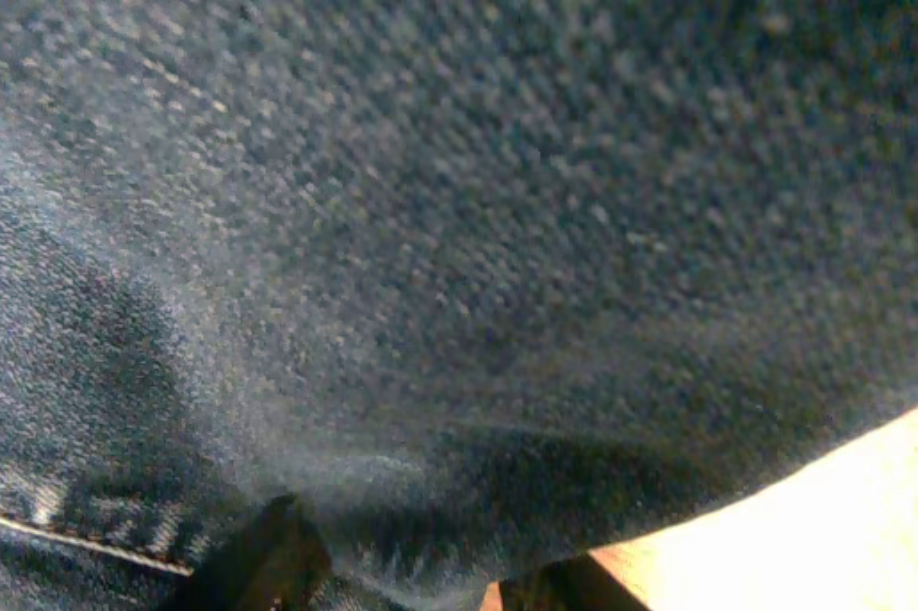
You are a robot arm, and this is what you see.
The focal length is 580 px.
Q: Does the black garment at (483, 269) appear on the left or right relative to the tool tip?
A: right
